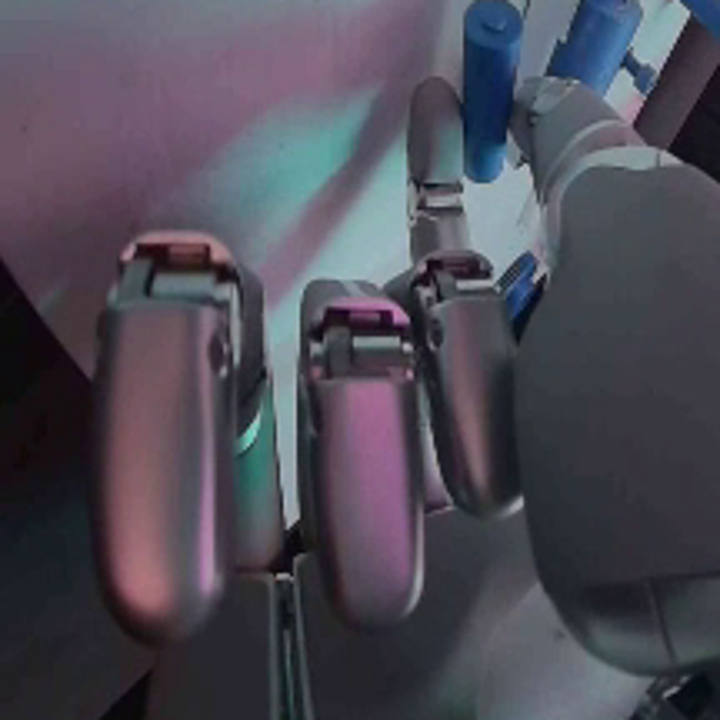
Query: In this picture, how far from the camera is point (258, 68)? [cm]
Result: 8.4 cm
Query: How much farther from the camera is point (661, 28) than point (451, 28)? [cm]
Result: 8.0 cm
Query: How far does point (311, 141) lie from the point of view of this shot? [cm]
Result: 10.8 cm
Query: Could you estimate how far point (341, 81) is from the camera? [cm]
Result: 10.0 cm
Query: What depth would a depth sensor at the camera report for point (161, 138)? [cm]
Result: 8.2 cm
Query: Depth of point (228, 55) from the viewer? [cm]
Result: 7.8 cm
Query: How far apart, point to point, are point (311, 141) and point (451, 28)? [cm]
Result: 4.4 cm
